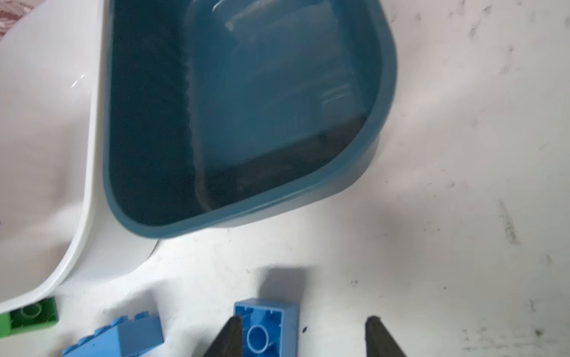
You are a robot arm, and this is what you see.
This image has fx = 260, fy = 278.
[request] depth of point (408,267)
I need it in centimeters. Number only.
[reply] 13.5
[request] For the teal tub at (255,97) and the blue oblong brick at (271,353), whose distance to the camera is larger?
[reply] teal tub
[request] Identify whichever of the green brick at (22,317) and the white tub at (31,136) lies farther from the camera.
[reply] white tub
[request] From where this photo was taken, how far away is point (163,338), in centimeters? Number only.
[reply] 18.9
